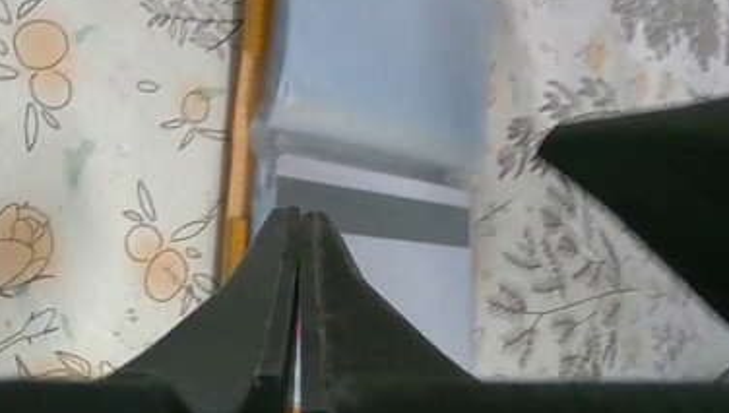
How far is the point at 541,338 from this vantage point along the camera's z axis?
0.324 metres

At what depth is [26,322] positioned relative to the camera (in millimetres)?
172

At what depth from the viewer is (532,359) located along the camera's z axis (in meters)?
0.319

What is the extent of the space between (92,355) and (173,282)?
0.026m

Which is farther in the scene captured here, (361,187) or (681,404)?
(361,187)

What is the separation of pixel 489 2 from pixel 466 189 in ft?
0.218

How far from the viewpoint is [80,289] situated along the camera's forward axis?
18.2 centimetres

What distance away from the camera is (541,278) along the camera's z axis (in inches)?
12.86

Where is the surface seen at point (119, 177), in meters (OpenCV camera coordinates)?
(-0.057, -0.007, 0.189)

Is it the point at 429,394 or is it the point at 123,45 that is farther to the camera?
the point at 123,45

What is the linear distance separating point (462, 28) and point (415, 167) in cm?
5.3

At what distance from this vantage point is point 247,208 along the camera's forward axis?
0.216m

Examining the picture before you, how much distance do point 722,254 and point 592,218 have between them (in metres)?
0.112

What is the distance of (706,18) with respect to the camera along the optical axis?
0.474 meters

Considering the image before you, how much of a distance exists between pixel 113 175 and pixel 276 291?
0.323ft

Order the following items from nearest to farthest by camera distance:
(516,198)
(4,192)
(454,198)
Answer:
1. (4,192)
2. (454,198)
3. (516,198)

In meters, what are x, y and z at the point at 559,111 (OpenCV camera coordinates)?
(0.079, -0.039, 0.344)

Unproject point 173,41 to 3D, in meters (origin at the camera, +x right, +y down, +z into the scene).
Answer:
(-0.047, -0.041, 0.201)

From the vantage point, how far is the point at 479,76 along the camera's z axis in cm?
28.0

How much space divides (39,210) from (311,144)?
0.076 meters

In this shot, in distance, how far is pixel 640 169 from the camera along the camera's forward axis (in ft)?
0.819

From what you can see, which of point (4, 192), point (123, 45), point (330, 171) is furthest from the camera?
point (330, 171)

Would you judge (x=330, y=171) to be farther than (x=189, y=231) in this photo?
Yes
